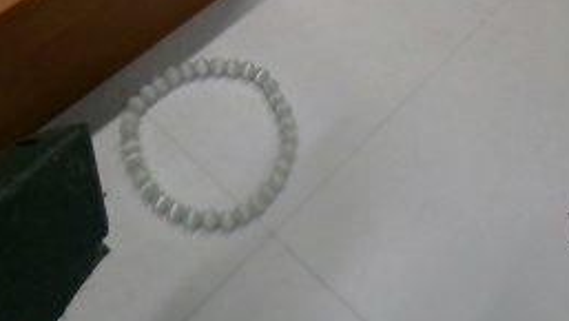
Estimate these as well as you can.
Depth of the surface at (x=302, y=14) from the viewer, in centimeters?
Maybe 20.4 centimeters.
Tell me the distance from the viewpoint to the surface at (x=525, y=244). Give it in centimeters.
Roughly 17.2 centimeters from the viewpoint.
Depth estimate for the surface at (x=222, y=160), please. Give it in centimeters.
I'd estimate 16.9 centimeters.
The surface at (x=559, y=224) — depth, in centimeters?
Estimated at 17.8 centimeters.
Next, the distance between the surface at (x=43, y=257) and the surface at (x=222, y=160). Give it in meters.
Roughly 0.098 meters in a straight line.
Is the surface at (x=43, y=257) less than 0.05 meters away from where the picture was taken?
No
